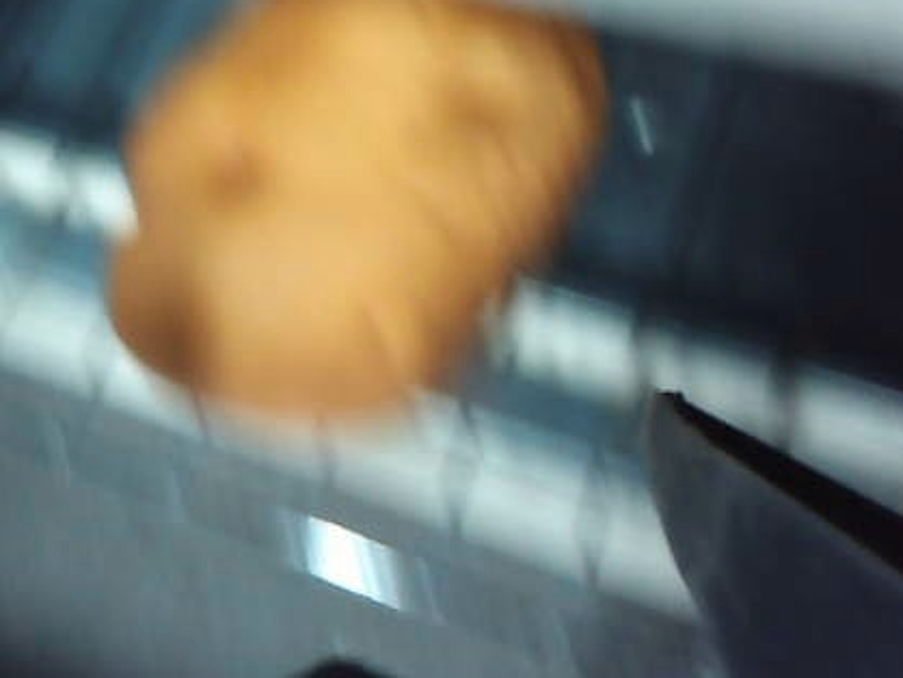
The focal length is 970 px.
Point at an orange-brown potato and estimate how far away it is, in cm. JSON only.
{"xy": [351, 169], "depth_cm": 12.4}
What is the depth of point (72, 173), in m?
0.217
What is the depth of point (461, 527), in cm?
23.6
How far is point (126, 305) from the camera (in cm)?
14.5
